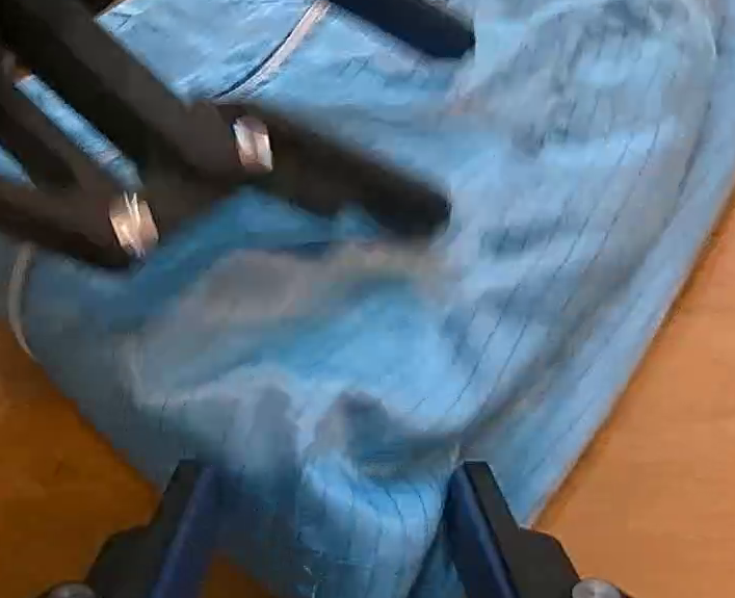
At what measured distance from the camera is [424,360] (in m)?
0.131

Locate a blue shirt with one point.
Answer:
(536, 135)

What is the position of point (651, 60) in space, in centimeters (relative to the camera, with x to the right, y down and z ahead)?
(8.2, -6.8, 16.2)

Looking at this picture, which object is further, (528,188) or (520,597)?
(528,188)

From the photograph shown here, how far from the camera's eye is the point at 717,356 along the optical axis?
147mm

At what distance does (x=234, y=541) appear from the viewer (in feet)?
0.436

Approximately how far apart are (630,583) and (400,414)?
6.7 cm

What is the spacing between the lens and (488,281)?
14.0 cm

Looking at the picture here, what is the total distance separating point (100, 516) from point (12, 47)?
141mm

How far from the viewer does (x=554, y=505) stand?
14.3 centimetres

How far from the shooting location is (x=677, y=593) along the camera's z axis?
11.9 cm

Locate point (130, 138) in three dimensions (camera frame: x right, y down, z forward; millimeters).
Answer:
(-42, -29, 106)

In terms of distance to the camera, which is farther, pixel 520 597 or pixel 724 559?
pixel 724 559

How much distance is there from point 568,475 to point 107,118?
128 millimetres

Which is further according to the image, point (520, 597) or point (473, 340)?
point (473, 340)

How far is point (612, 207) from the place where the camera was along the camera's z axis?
146 millimetres

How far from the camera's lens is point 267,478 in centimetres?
12.1
